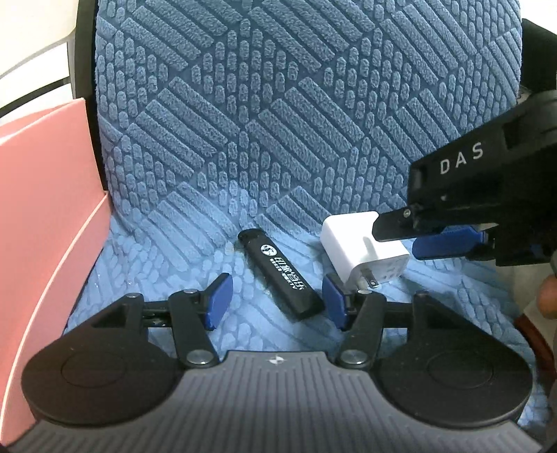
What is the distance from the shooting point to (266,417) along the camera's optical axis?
41 millimetres

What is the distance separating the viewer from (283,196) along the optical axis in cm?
20.9

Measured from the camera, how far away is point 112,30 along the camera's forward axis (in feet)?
0.413

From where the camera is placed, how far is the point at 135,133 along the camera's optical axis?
6.80 inches

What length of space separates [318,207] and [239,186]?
0.217 ft

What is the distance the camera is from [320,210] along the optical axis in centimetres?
21.6

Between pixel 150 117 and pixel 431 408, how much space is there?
0.217 meters

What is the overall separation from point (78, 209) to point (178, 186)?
85 mm

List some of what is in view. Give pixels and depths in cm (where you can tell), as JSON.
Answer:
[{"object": "white plug charger", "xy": [362, 253], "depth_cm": 16.5}, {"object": "black lighter", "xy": [279, 273], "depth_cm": 17.1}, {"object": "pink box", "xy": [45, 216]}, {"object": "blue textured seat cushion", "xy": [265, 139], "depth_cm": 18.7}]

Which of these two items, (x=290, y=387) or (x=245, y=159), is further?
(x=245, y=159)

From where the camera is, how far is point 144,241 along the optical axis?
7.72 inches

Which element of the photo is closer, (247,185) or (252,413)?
(252,413)

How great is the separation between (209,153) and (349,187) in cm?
11.3

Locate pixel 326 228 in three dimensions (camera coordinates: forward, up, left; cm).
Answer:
(18.9, -0.7, -3.5)

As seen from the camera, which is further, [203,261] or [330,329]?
[203,261]

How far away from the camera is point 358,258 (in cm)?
16.3

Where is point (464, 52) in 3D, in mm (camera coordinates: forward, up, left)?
(137, 133, -149)

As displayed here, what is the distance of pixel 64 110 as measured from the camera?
0.128 metres
